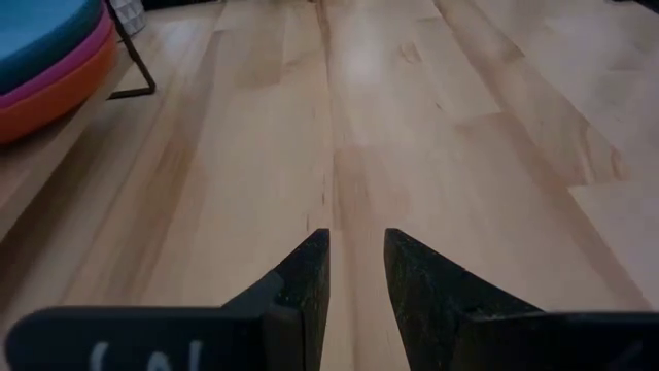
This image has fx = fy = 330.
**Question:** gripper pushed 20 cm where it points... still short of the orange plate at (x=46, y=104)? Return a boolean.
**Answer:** false

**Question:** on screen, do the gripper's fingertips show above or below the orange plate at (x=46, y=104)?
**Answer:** The gripper's fingertips appear below the orange plate at (x=46, y=104) in the frame.

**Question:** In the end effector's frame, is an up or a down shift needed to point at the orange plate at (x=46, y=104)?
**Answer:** Move up.

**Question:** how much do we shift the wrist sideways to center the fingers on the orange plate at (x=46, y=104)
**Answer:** 0.189 m to the left, roughly.

